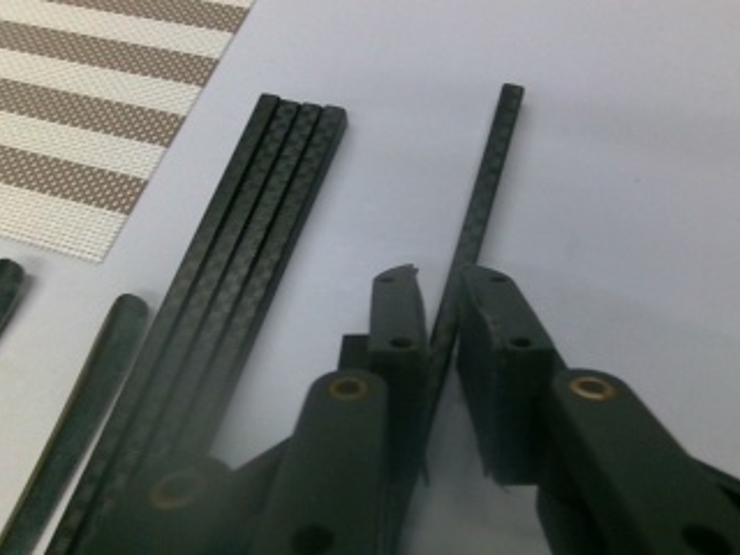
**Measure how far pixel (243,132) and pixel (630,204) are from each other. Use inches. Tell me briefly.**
The distance separating pixel (243,132) and pixel (630,204) is roughly 4.0 in.

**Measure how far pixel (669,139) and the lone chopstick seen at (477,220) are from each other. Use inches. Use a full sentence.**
The distance separating pixel (669,139) and the lone chopstick seen at (477,220) is roughly 2.3 in.

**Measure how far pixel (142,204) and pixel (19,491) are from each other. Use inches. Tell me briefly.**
The distance separating pixel (142,204) and pixel (19,491) is roughly 2.8 in.

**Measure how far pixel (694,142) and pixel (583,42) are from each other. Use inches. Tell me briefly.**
The distance separating pixel (694,142) and pixel (583,42) is roughly 1.7 in.

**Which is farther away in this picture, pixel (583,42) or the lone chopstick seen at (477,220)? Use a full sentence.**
When pixel (583,42) and the lone chopstick seen at (477,220) are compared by camera distance, the farther is pixel (583,42).

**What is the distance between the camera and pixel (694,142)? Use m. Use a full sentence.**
From where the picture was taken, pixel (694,142) is about 0.127 m away.

